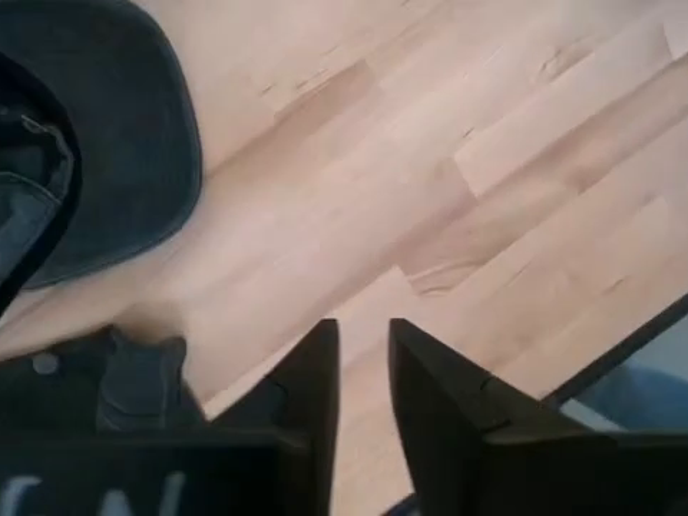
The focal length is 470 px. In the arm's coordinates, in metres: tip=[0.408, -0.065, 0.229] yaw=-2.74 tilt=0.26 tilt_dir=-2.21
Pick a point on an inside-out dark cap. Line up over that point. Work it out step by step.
Inside-out dark cap: at (20, 144)
Where the gripper would land: (264, 220)
Error right in the image ≈ -0.148 m
Error up in the image ≈ 0.054 m
Image right, in the arm's axes = (cos(yaw), sin(yaw)) = (cos(-2.74), sin(-2.74)) = (-0.920, -0.391)
Image up, in the arm's axes = (-sin(yaw), cos(yaw)) = (0.391, -0.920)
Move = error right · image right + error up · image up = -0.148 · (-0.920, -0.391) + 0.054 · (0.391, -0.920) = (0.157, 0.008) m
Target = tip + move = (0.408, -0.065) + (0.157, 0.008) = (0.565, -0.057) m
Distance to move = √(0.157² + 0.008²) = 0.157 m
Lined up already (within 0.02 m)? 0.157 ≥ 0.02, so no
